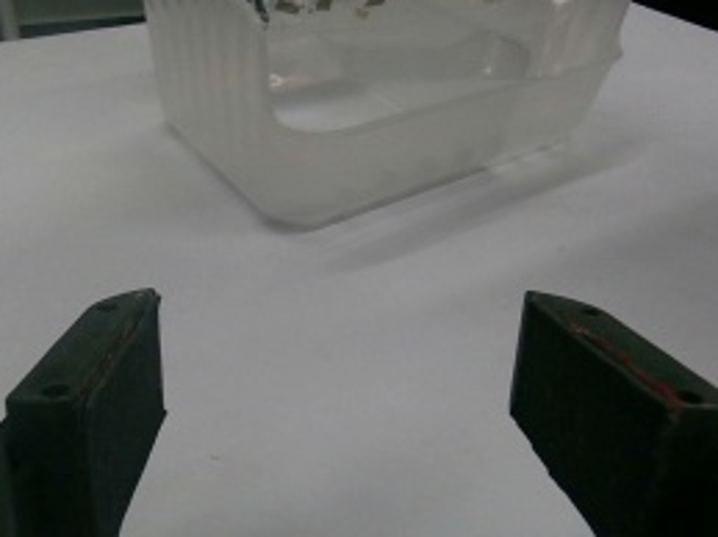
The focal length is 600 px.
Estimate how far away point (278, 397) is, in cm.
20.5
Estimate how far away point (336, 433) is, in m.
0.196
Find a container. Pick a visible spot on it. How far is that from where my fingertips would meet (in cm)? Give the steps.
Where the fingertips would meet: at (331, 339), depth ≈ 11.4 cm
Container: at (386, 120), depth ≈ 24.2 cm
Ahead = object depth - fingertip depth = 24.2 - 11.4 = 12.8 cm
Right of the fingertips ≈ 3.3 cm
Down from the fingertips ≈ -8.0 cm
Total distance = √(ahead² + right² + down²) = √(12.8² + 3.3² + (-8.0)²) = 15.5 cm
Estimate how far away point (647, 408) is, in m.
0.072
